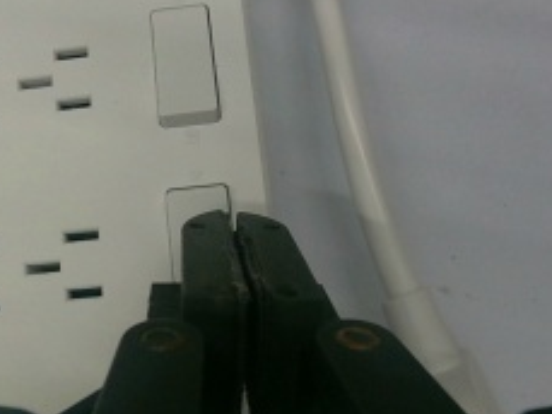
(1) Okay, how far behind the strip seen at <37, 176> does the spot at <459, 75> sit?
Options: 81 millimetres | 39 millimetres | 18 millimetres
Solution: 39 millimetres
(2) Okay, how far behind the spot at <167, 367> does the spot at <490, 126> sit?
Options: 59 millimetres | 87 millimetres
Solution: 87 millimetres
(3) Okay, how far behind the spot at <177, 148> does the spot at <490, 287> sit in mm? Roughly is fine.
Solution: 23 millimetres
